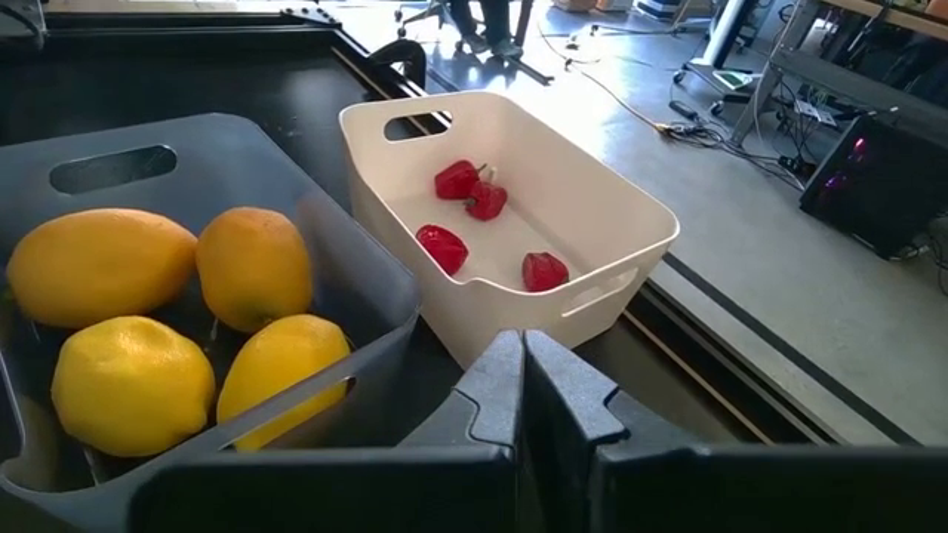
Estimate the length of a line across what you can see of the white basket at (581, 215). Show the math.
True size ≈ 21.2 cm
Opposite edges: (344, 132), (613, 321)
Size in the image = √((613 - 344)² + (321 - 132)²) = 329 px
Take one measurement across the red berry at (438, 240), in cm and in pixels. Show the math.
True size ≈ 3.5 cm
Opposite edges: (424, 226), (462, 264)
Size in the image = √((462 - 424)² + (264 - 226)²) = 54 px
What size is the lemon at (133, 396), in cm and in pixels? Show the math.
True size ≈ 5.6 cm
Opposite edges: (133, 317), (133, 456)
Size in the image = 456 - 317 = 139 px
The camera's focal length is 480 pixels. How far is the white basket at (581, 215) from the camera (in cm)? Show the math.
Distance from the camera = focal length · true size / size in the image = 480 · 21.2 / 329 = 30.9 cm
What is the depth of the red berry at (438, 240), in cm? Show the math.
Distance from the camera = focal length · true size / size in the image = 480 · 3.5 / 54 = 31.1 cm
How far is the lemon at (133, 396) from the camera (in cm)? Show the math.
Distance from the camera = focal length · true size / size in the image = 480 · 5.6 / 139 = 19.3 cm
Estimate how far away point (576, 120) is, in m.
2.656
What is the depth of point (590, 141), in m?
2.493
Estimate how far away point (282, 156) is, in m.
0.266
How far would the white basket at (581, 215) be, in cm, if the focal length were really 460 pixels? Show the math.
Distance from the camera = focal length · true size / size in the image = 460 · 21.2 / 329 = 29.6 cm
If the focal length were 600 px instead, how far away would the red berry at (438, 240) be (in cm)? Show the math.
Distance from the camera = focal length · true size / size in the image = 600 · 3.5 / 54 = 38.9 cm
